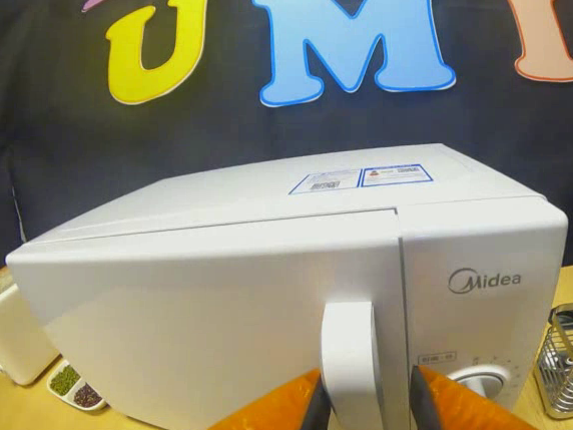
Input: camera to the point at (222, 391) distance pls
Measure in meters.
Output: 0.164
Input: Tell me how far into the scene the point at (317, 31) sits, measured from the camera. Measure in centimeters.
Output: 52.1
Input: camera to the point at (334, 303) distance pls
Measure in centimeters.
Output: 12.1
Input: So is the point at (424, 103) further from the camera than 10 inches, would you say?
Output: Yes
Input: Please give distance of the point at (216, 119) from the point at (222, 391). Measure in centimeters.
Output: 56.4
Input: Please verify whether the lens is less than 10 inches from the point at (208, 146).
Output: No
